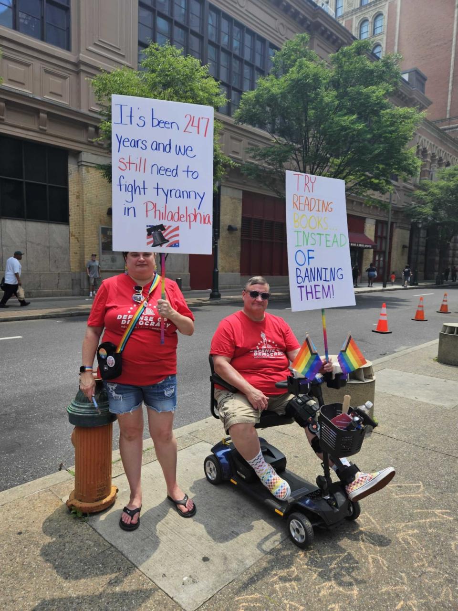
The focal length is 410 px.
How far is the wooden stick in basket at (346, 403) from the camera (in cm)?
264.5
